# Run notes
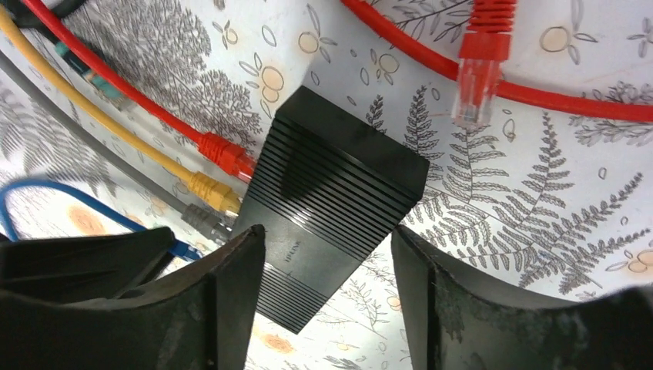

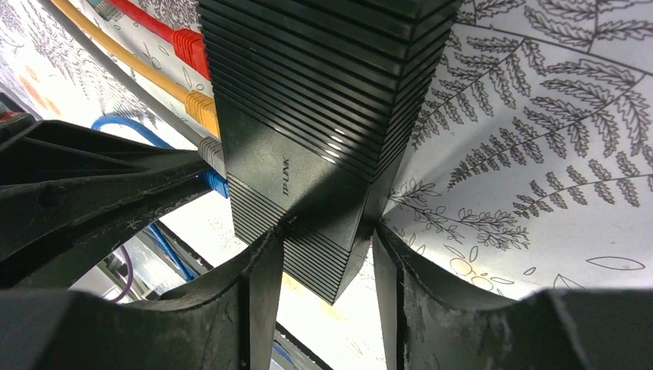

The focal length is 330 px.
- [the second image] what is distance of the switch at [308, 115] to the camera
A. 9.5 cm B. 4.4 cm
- A
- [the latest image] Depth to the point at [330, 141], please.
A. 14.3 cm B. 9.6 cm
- B
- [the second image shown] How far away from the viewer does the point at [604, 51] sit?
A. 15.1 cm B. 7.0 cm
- B
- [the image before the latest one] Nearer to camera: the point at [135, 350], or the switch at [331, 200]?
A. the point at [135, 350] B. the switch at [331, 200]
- A
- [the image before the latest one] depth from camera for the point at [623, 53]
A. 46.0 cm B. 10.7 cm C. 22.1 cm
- B
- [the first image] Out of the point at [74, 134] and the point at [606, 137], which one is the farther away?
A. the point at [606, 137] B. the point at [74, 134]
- B
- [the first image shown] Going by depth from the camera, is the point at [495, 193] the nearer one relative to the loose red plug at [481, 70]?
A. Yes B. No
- B
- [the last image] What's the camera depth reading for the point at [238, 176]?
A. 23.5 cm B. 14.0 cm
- B
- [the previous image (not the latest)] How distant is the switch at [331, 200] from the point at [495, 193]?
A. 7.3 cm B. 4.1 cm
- A
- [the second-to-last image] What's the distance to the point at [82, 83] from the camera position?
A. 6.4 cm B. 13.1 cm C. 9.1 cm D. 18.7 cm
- D
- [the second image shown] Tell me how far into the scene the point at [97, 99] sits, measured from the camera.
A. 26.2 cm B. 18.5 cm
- A
